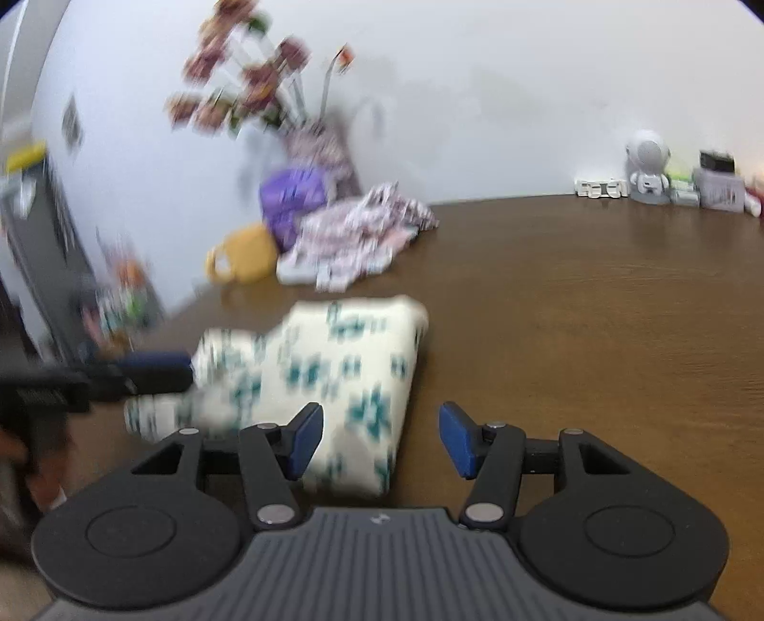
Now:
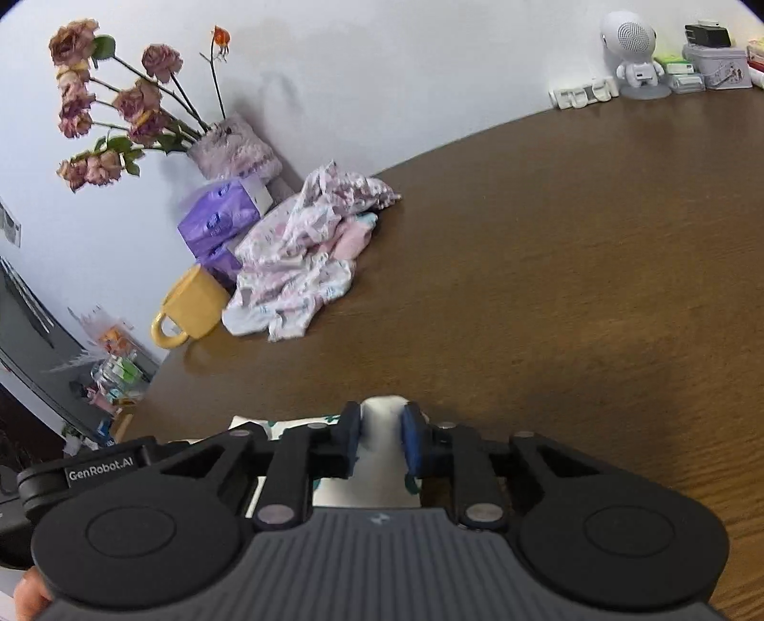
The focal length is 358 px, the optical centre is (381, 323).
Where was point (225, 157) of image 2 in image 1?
[311, 150]
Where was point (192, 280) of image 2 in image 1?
[257, 235]
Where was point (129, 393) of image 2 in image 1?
[126, 326]
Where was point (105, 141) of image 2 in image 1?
[219, 93]
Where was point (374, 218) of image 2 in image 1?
[415, 232]
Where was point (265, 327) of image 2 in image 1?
[313, 281]
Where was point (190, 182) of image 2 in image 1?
[266, 163]
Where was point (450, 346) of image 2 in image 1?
[447, 310]
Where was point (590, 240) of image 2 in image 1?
[554, 277]
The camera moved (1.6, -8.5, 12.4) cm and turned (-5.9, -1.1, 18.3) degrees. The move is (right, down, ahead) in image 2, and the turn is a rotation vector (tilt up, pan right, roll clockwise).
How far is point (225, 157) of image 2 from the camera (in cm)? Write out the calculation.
Same point in image 1: (311, 150)
Lens distortion: too large to triangulate
Depth ≈ 52.6 cm
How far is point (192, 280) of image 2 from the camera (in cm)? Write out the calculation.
Same point in image 1: (257, 235)
Lens distortion: too large to triangulate
Depth ≈ 47.1 cm
